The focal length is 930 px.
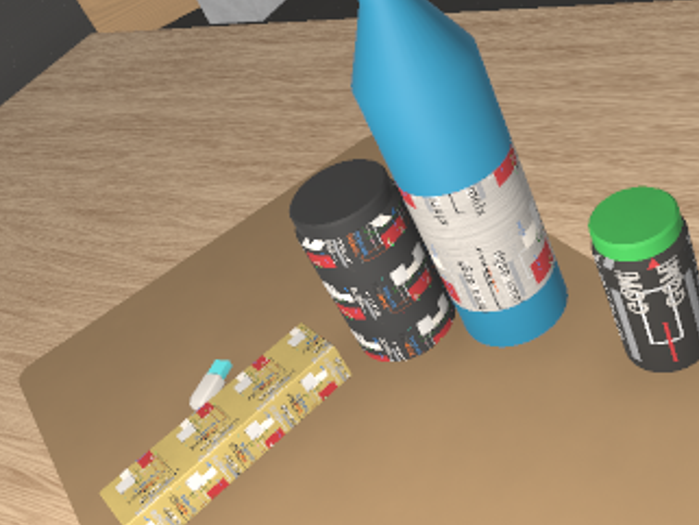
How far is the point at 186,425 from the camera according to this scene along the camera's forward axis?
748mm

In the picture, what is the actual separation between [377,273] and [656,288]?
0.21 meters

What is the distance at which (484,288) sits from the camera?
2.225 ft

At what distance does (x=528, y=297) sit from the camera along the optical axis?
27.03 inches

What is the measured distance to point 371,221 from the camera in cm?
67.0

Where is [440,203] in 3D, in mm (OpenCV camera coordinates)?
(62, -40, 631)

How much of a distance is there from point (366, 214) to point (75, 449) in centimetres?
35.1

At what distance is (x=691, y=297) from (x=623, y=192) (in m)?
0.08

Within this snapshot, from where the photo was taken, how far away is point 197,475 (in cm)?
71.6

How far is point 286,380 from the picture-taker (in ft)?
2.42

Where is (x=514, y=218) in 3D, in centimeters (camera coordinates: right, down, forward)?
(11.7, -3.1, 64.9)

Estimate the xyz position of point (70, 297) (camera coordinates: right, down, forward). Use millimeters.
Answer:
(-283, 34, 1033)

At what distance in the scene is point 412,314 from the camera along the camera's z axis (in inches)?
28.32

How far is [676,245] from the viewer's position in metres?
0.57

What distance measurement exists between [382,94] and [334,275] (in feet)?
0.53

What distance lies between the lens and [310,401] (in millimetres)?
752
